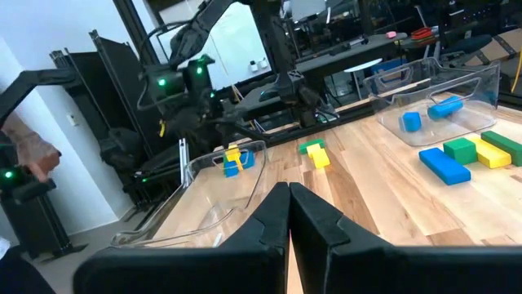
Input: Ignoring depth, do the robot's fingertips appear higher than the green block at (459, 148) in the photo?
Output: no
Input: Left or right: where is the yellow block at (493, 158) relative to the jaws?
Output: right
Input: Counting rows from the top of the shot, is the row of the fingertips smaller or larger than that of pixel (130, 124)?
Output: larger
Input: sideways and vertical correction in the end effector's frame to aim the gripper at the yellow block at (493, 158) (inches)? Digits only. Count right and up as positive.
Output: +11.8, -3.3
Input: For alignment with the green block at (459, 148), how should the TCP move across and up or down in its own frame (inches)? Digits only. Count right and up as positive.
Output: +10.6, -3.2
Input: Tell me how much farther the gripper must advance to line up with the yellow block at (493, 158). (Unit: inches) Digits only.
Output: 9.3
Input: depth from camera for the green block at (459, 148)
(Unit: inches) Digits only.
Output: 15.2
